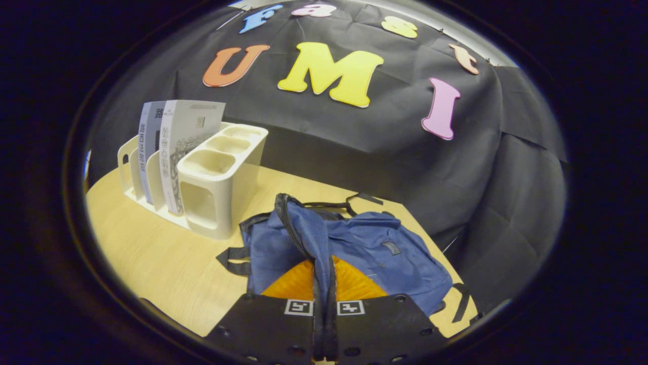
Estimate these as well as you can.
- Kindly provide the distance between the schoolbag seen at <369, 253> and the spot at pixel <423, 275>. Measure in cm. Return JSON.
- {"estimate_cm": 12.6}
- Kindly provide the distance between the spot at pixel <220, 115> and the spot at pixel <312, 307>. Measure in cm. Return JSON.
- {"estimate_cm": 43.6}
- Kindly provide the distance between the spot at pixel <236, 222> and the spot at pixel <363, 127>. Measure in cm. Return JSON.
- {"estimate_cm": 54.7}
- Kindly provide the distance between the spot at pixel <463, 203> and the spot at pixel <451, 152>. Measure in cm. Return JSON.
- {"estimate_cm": 30.1}
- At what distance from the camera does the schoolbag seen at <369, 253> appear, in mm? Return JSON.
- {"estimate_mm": 281}
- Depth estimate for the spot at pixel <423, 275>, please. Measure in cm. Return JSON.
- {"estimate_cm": 24.1}
